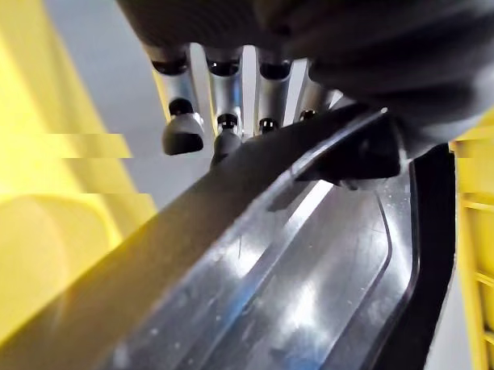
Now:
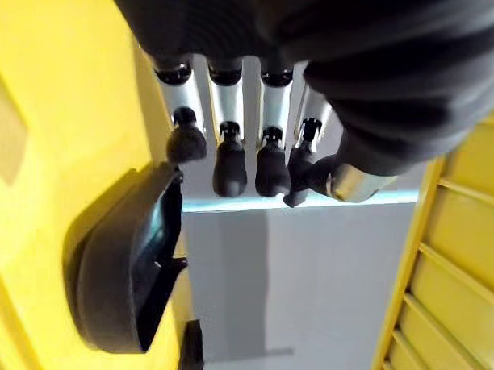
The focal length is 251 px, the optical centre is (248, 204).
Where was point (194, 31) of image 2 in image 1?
on the gripper
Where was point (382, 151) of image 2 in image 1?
on the gripper
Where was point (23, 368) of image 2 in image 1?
out of view
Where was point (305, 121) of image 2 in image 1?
on the gripper
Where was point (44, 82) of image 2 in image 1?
out of view
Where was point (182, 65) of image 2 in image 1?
on the gripper
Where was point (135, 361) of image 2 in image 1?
out of view
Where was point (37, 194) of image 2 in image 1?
out of view
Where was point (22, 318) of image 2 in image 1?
out of view
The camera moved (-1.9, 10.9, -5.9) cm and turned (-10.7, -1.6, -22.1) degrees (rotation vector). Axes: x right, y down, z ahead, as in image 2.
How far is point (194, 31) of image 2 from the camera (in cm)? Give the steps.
In image 1: it moves with the camera, so can't triangulate
Estimated depth ≈ 6.5 cm
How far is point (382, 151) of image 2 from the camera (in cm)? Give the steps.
In image 1: it moves with the camera, so can't triangulate
Estimated depth ≈ 6.3 cm
